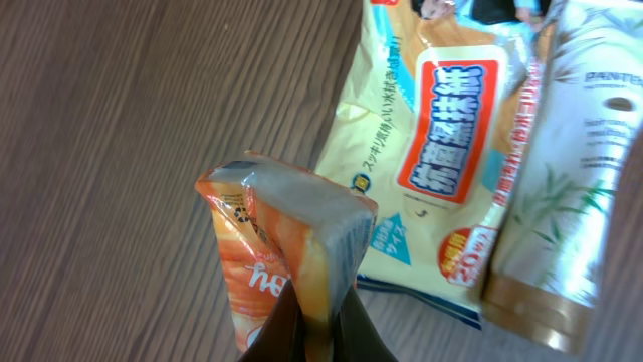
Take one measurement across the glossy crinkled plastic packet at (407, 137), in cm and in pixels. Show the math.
Real size ~ 11.4 cm
Edge pixels: (335, 119), (518, 167)
Apparent size = sqrt((518 - 335)**2 + (167 - 119)**2) = 189 px
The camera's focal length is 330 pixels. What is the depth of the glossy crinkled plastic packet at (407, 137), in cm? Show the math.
Depth = focal length * real size / apparent size = 330 * 11.4 / 189 = 19.9 cm
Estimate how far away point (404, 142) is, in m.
0.214
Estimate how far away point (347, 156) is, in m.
0.210
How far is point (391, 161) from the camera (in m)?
0.211
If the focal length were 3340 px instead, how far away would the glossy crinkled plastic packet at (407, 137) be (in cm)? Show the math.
Depth = focal length * real size / apparent size = 3340 * 11.4 / 189 = 201.5 cm
